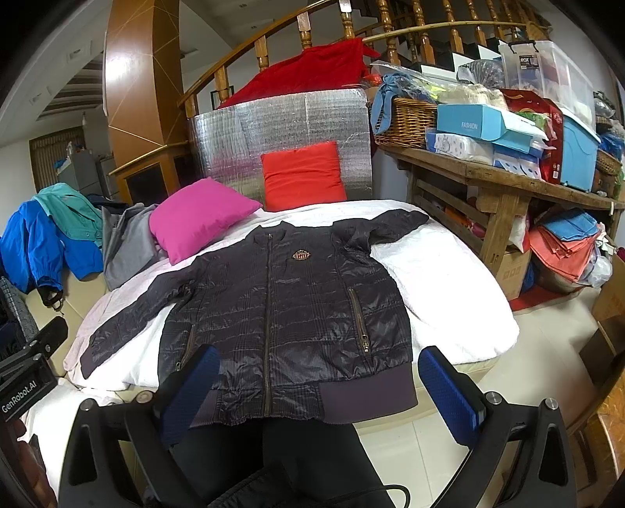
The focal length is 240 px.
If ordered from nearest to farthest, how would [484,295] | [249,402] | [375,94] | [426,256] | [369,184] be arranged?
[249,402]
[484,295]
[426,256]
[375,94]
[369,184]

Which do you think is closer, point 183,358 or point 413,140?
point 183,358

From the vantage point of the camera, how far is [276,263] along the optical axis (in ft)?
2.046

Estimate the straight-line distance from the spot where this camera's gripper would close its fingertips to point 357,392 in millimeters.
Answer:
255

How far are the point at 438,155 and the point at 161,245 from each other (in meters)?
1.043

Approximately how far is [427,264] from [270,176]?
0.944 m

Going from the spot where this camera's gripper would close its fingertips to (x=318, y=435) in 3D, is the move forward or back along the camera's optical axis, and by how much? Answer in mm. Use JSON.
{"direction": "forward", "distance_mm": 159}

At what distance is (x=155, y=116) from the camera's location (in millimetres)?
826

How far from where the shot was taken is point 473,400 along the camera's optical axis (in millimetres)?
64

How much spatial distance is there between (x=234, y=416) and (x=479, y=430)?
0.343m

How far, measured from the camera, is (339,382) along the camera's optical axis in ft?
1.137

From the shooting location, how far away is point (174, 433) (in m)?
0.061

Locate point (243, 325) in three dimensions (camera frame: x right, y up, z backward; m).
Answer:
(-0.142, -0.097, -0.443)

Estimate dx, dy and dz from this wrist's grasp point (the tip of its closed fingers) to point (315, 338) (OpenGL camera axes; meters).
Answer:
(-0.002, -0.070, -0.263)

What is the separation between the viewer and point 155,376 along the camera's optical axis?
39.0 centimetres

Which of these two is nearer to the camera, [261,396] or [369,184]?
[261,396]

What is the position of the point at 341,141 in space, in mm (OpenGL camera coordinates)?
(140, 732, -1172)

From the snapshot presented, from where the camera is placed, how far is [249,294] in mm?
524

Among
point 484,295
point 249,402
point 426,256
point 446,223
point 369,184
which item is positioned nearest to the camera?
point 249,402

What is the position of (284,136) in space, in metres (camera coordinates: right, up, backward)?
(-0.179, 0.762, -1.163)

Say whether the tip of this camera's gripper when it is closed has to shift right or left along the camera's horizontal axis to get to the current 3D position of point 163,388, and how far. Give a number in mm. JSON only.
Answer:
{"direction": "left", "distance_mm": 59}

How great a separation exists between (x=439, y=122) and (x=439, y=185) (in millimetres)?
450

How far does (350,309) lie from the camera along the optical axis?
0.448 metres

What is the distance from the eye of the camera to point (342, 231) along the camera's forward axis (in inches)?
26.35

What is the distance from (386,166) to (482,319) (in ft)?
3.675

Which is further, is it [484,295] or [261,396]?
[484,295]

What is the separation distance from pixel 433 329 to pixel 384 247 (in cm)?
31.9
